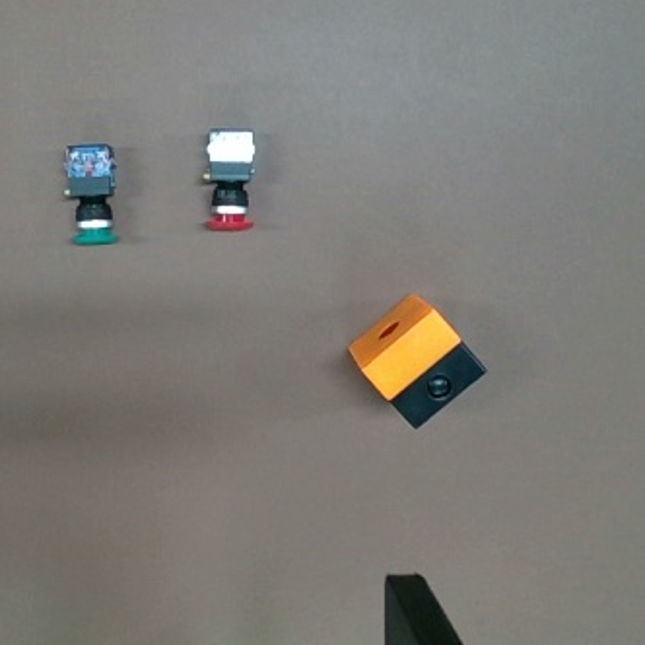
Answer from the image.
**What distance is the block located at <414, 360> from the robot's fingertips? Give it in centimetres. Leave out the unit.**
43.5

